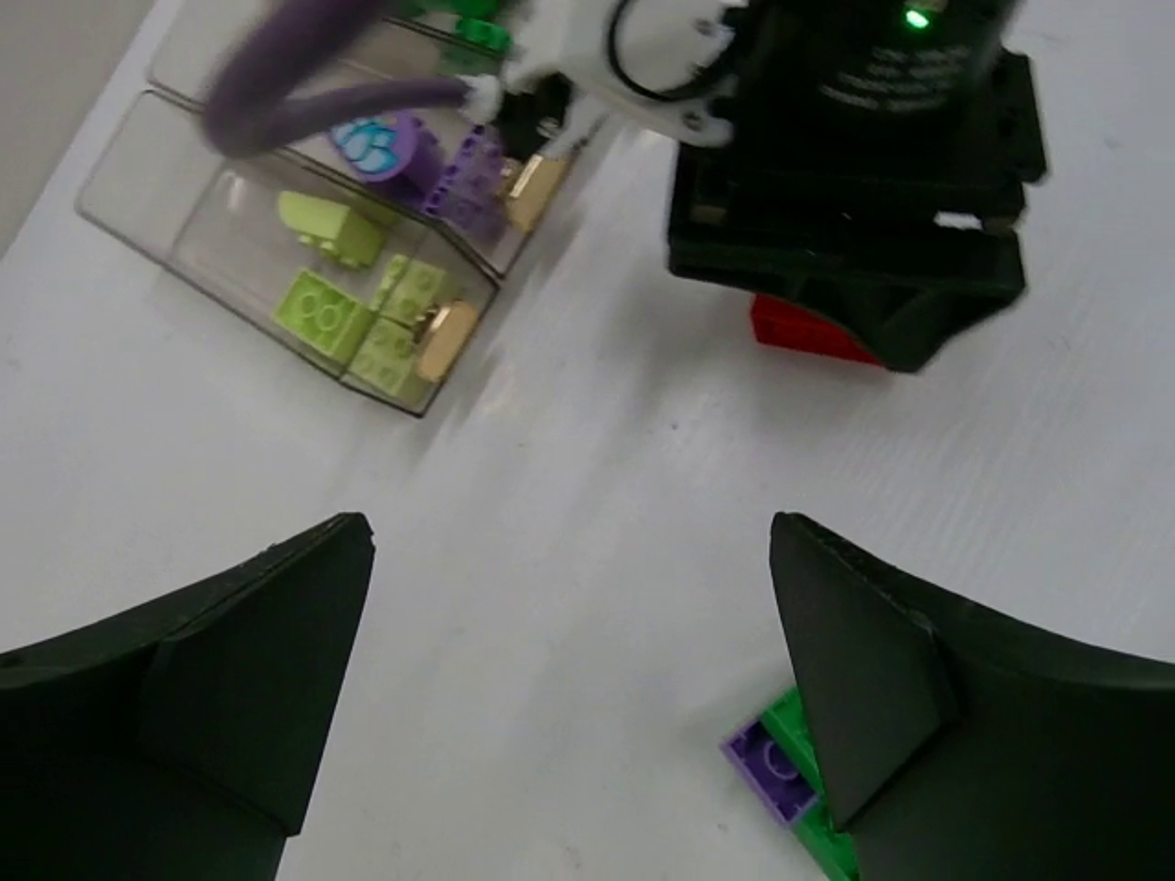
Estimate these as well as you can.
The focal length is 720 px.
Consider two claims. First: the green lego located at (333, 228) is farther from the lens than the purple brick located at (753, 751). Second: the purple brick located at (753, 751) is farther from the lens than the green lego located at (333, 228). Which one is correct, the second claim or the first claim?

The first claim

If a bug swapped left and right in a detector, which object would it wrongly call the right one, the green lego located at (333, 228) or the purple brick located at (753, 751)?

The green lego

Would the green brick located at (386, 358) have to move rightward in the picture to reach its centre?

Yes

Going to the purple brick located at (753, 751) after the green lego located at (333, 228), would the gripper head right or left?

Right

